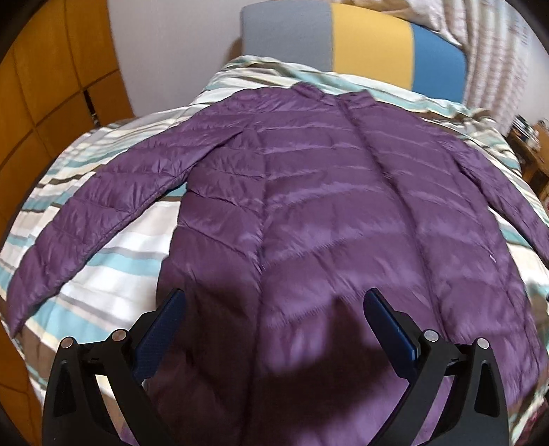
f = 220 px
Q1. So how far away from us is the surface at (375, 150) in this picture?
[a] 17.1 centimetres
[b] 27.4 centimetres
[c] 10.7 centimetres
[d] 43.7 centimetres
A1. [b]

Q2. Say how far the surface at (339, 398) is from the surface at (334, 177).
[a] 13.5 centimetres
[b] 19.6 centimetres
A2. [b]

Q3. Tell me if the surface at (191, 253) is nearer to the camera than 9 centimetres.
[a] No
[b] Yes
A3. [a]

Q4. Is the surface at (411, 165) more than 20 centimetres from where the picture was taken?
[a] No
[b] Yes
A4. [b]

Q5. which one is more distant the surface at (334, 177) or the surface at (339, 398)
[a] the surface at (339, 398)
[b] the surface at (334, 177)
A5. [b]

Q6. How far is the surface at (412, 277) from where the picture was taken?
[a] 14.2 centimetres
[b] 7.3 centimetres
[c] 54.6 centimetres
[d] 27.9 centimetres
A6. [a]

